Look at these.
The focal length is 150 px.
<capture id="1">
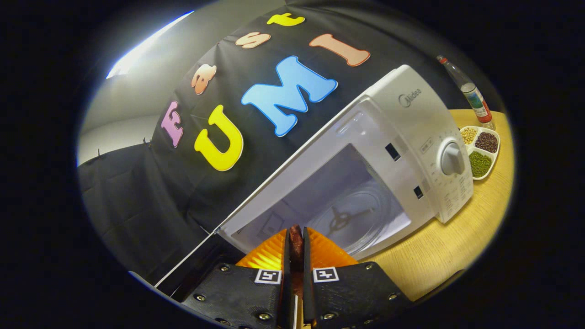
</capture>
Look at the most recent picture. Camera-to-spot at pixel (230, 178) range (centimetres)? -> 68.3 cm
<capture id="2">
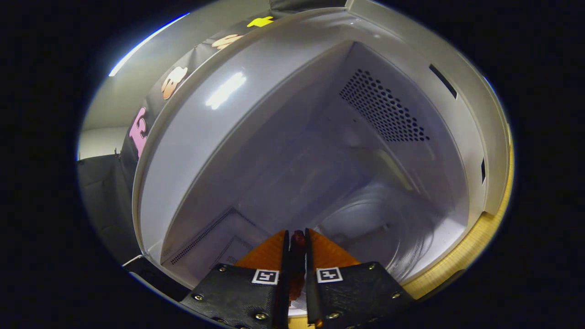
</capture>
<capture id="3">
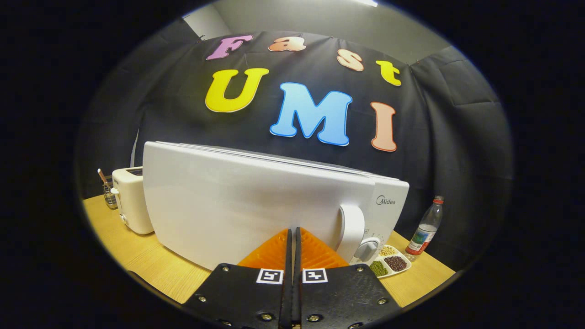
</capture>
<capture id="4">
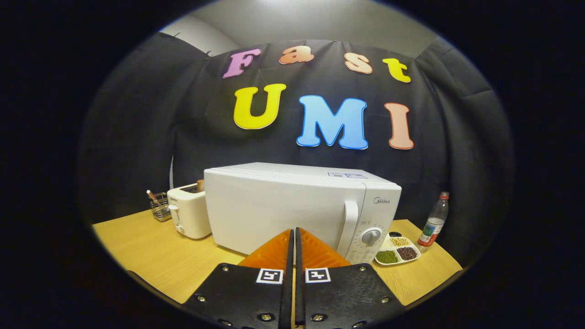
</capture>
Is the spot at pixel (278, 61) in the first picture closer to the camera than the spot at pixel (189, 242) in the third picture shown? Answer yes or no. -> No
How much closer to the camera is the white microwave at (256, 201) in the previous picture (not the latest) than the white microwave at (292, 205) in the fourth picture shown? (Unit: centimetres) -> 10.6 cm
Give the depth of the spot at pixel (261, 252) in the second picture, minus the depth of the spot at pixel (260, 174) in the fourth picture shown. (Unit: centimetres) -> -17.8 cm
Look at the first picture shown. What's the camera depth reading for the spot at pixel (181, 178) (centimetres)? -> 74.7 cm
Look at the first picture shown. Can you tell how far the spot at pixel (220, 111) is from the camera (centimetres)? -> 62.7 cm
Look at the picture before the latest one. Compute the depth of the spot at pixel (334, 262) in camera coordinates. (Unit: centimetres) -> 8.1 cm
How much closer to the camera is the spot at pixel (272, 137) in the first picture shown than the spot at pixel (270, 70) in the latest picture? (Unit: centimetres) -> 12.7 cm
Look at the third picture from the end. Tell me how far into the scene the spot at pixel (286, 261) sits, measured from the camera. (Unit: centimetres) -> 8.1 cm
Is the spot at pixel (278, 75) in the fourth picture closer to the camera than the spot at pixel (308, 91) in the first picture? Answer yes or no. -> No
